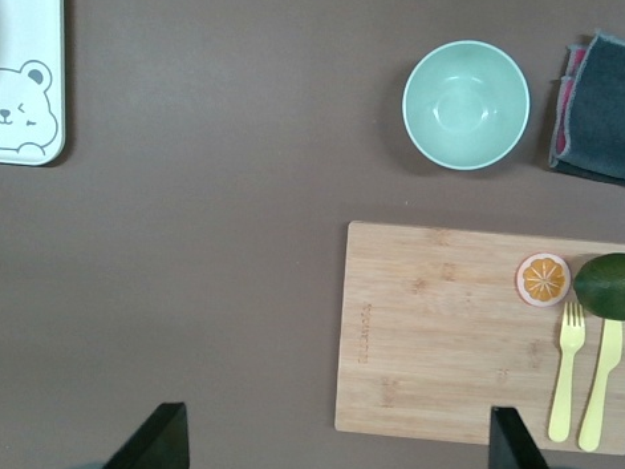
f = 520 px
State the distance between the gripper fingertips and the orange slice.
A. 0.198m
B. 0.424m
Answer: B.
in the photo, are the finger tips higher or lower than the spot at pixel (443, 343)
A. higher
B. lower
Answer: B.
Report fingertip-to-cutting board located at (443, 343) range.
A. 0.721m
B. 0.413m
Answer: B.
